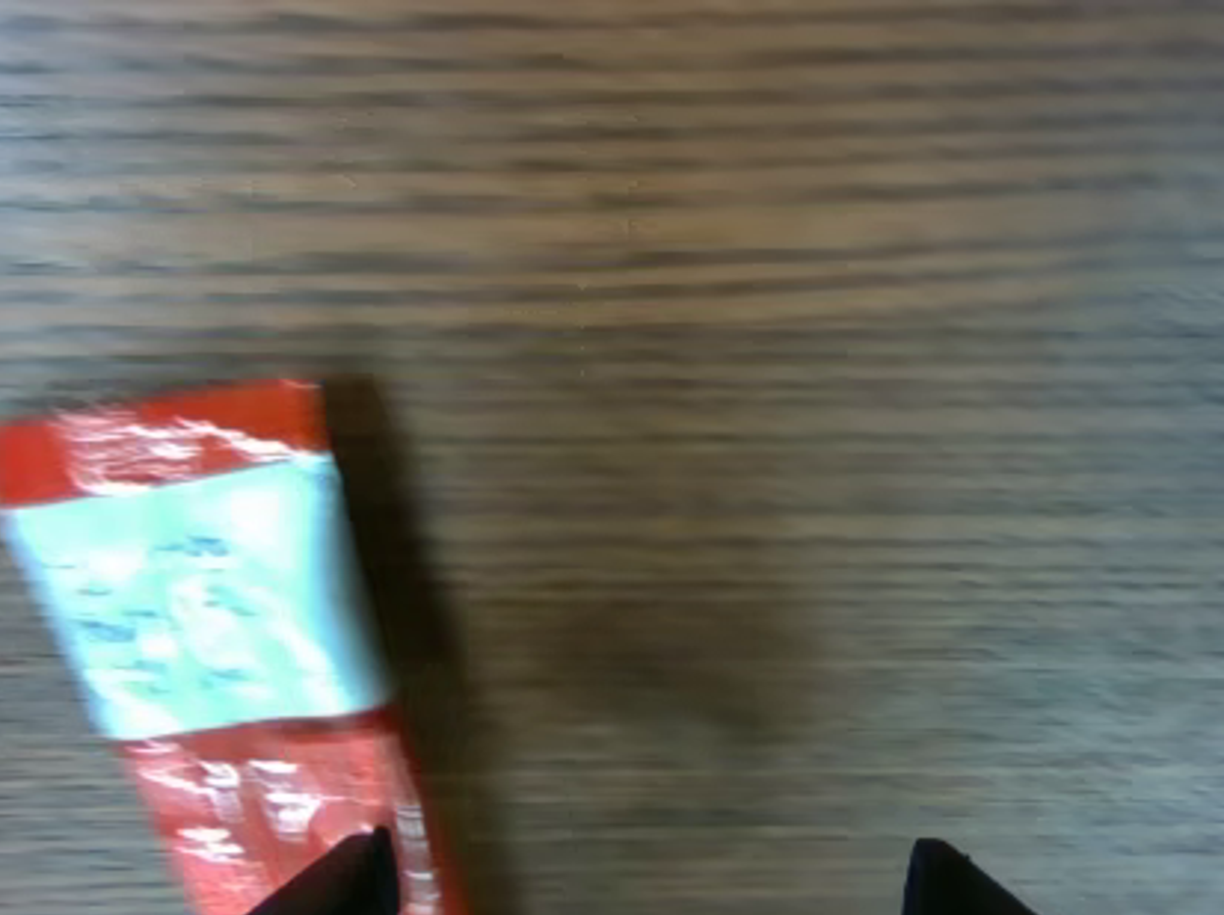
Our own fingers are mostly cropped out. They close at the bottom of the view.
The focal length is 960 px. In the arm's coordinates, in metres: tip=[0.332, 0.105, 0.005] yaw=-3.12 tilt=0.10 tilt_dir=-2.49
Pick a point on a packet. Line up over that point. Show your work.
Packet: pixel (167, 498)
Going straight down, the gripper lands at: (636, 780)
Gap right in the picture ≈ -0.042 m
Gap up in the picture ≈ 0.039 m
Picture right, in the arm's axes = (cos(yaw), sin(yaw)) = (cos(-3.12), sin(-3.12)) = (-1.000, -0.022)
Picture up, in the arm's axes = (-sin(yaw), cos(yaw)) = (0.022, -1.000)
Move = gap right × picture right + gap up × picture up = -0.042 × (-1.000, -0.022) + 0.039 × (0.022, -1.000) = (0.043, -0.038) m
Target = tip + move = (0.332, 0.105) + (0.043, -0.038) = (0.375, 0.067) m
Length of the move = √(0.043² + (-0.038)²) = 0.057 m
Lined up already (within 0.02 m)? 0.057 ≥ 0.02, so no
